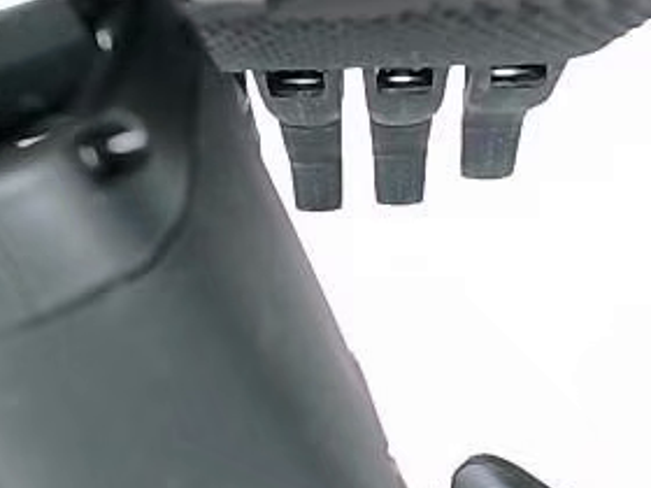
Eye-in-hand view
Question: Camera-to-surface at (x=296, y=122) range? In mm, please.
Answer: 132

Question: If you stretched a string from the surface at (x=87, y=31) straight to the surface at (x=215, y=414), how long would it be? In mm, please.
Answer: 34

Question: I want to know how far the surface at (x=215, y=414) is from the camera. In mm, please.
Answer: 63

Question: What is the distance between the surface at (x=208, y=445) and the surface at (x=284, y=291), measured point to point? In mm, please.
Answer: 16

